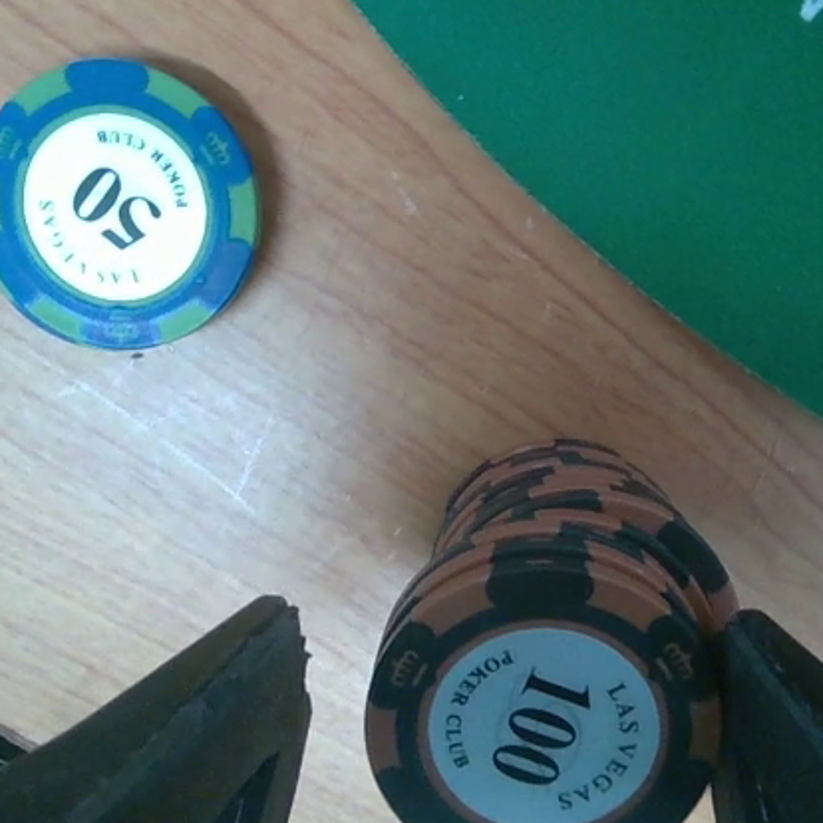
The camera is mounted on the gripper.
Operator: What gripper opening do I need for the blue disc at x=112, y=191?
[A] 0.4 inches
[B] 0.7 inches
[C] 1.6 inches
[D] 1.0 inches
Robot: [C]
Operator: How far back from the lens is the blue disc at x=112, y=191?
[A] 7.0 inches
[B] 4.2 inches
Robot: [B]
